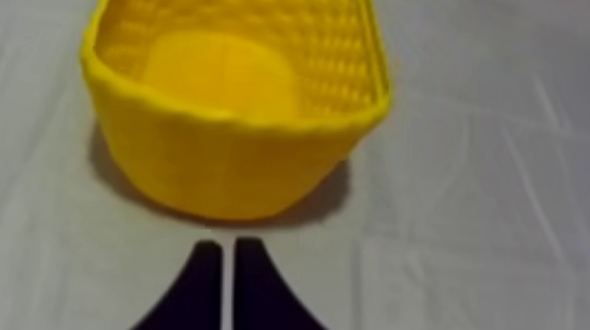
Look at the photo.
How much more distant from the viewpoint is the basket at (233, 72) than the point at (256, 119)? Report lengths in cm. Round it. Spell it out. seventeen centimetres
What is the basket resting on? The basket is on a pale, creased surface that looks like a sheet.
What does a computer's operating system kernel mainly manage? Hardware resources and running programs
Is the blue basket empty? It looks empty, but it's yellow.
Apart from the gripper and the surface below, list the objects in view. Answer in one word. Basket
